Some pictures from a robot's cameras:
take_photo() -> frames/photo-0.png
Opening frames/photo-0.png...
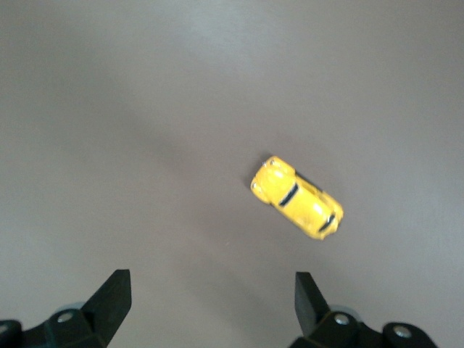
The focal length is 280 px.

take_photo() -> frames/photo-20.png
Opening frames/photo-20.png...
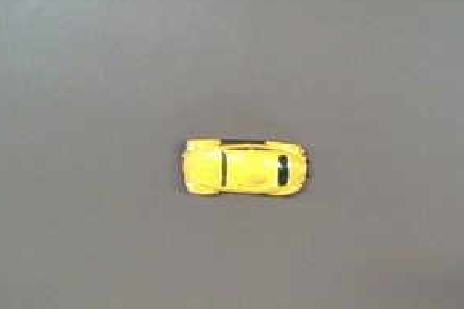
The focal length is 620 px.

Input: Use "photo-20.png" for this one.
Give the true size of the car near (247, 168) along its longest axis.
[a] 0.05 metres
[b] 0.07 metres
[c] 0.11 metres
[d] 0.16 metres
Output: c
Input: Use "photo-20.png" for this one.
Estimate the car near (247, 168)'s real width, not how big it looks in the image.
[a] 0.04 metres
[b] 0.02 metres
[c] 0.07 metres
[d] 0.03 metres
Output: a
